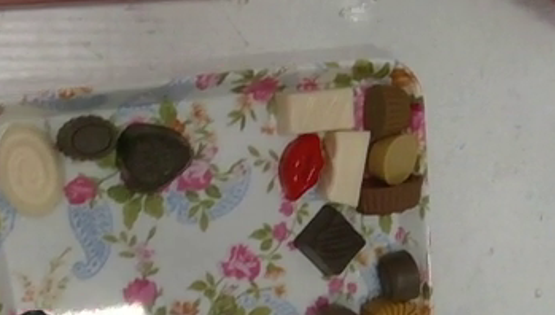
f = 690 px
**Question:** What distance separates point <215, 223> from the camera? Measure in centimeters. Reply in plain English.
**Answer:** Measured from the camera, point <215, 223> is 32.4 centimeters away.

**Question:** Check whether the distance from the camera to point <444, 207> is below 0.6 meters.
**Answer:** Yes.

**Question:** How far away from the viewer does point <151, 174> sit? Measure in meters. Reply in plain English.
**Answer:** The camera is separated from point <151, 174> by 0.296 meters.

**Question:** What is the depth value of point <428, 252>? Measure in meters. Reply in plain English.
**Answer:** The z-distance from the camera to point <428, 252> is 0.355 meters.

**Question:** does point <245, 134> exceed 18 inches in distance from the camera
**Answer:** No.

